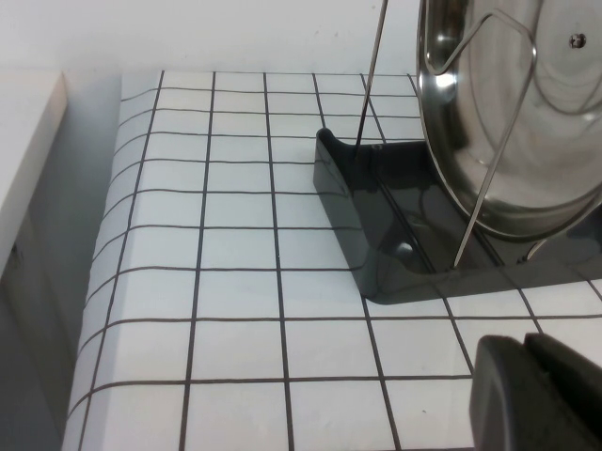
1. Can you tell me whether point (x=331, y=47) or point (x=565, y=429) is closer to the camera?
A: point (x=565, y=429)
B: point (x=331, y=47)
A
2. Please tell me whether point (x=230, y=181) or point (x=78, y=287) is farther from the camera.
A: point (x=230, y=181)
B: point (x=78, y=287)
B
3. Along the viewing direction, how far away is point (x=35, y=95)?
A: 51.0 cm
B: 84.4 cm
A
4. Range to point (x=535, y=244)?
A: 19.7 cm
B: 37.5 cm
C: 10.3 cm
B
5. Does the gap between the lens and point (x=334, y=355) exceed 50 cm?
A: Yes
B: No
B
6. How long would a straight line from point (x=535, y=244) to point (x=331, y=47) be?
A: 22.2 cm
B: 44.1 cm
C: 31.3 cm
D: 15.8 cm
C
